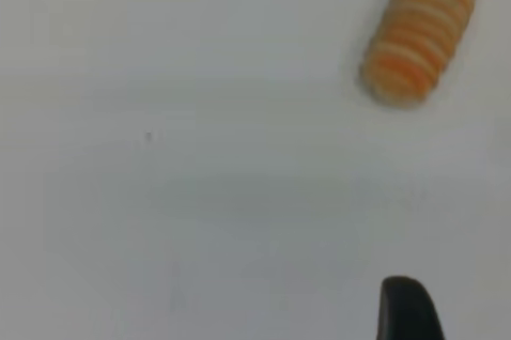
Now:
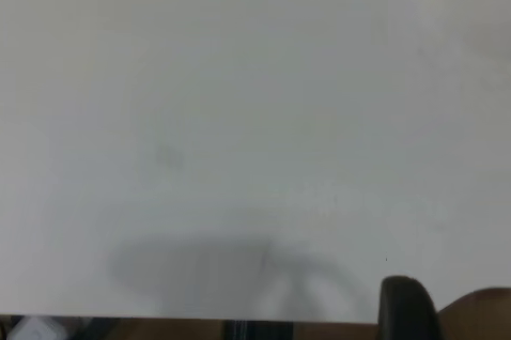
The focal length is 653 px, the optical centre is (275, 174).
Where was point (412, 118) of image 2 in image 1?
[402, 261]
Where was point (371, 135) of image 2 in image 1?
[366, 278]
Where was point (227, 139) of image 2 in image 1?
[234, 288]
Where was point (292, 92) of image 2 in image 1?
[291, 243]
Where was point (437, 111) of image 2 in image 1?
[425, 254]
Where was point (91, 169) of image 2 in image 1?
[108, 322]
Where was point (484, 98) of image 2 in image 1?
[466, 242]
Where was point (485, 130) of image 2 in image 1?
[471, 270]
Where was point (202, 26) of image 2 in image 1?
[210, 191]
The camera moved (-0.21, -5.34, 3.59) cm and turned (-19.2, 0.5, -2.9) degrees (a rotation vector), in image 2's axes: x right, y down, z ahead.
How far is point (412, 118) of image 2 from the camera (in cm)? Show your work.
Match in image 1: (402, 261)
Lens distortion: small
Corrected for the turn = (402, 261) rotated by (19.2, -0.5, 2.9) degrees = (398, 46)
Shift in y = 46 − 118 = -72 px
Pixels from centre = 46 − 174 = -128 px
Depth = (focal length × move down − pixels from centre × move ahead) ÷ shift = (653 × (-5.34) − (-128) × 3.59) ÷ (-72) = (-3487.02 − (-459.52)) ÷ (-72) = -3027.5 ÷ (-72) = 42.0 cm
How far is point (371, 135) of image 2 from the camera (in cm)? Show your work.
Match in image 1: (366, 278)
Lens distortion: small
Corrected for the turn = (366, 278) rotated by (19.2, -0.5, 2.9) degrees = (361, 62)
Shift in y = 62 − 135 = -73 px
Pixels from centre = 62 − 174 = -112 px
Depth = (focal length × move down − pixels from centre × move ahead) ÷ shift = (653 × (-5.34) − (-112) × 3.59) ÷ (-73) = (-3487.02 − (-402.08)) ÷ (-73) = -3084.94 ÷ (-73) = 42.3 cm
